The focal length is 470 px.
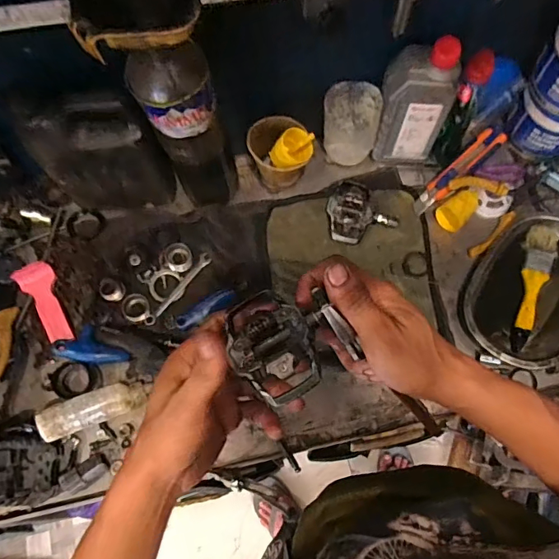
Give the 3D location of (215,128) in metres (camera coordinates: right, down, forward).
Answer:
(-0.075, -0.181, 0.616)

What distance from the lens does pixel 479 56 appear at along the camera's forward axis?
0.558 m

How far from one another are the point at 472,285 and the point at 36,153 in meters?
0.546

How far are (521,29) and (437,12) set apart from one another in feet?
0.386

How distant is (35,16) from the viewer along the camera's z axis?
453 mm

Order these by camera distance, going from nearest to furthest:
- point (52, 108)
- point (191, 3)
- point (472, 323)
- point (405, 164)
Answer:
point (191, 3), point (52, 108), point (472, 323), point (405, 164)

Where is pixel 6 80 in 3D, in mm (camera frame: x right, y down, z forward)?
(-252, -182, 497)

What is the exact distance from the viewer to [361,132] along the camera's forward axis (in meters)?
0.677

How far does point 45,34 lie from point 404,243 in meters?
0.440

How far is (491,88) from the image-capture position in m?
0.649

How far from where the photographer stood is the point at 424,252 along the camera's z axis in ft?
2.088

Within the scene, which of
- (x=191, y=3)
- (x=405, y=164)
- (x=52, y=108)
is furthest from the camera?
(x=405, y=164)

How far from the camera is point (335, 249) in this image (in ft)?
2.111

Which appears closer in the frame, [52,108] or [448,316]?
[52,108]

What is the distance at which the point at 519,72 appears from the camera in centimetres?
62.0

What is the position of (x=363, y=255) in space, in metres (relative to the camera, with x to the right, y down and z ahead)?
(0.114, -0.030, 0.634)

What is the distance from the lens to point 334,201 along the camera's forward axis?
642 mm

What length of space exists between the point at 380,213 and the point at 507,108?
0.229 meters

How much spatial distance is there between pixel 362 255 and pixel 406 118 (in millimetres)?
176

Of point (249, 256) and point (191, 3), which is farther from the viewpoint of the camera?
point (249, 256)

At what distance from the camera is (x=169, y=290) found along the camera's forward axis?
2.117 feet

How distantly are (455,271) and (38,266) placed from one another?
541 mm

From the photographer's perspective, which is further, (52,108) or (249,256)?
(249,256)
